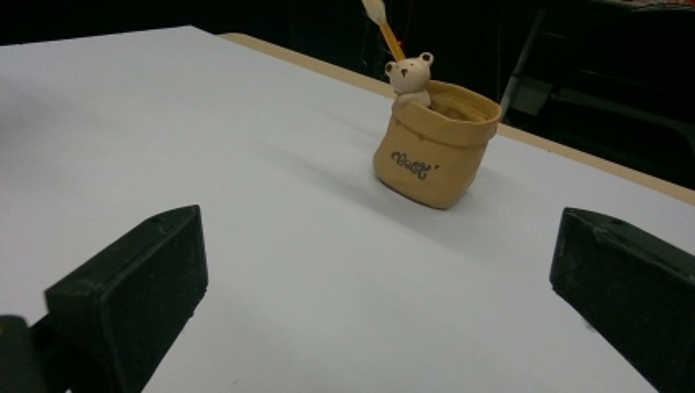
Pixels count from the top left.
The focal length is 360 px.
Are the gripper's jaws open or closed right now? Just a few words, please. Open, with jaws apart
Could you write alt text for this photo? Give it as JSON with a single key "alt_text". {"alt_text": "A sack-shaped pot with a small bear figure on its rim stands on a table between two dark gripper jaws."}
Can you see whether point (x=386, y=149) or point (x=430, y=123) is farther from the camera? Point (x=386, y=149).
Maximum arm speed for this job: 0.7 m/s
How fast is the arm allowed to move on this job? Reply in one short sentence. The arm may move at up to 0.7 m/s.
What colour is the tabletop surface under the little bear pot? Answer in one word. White
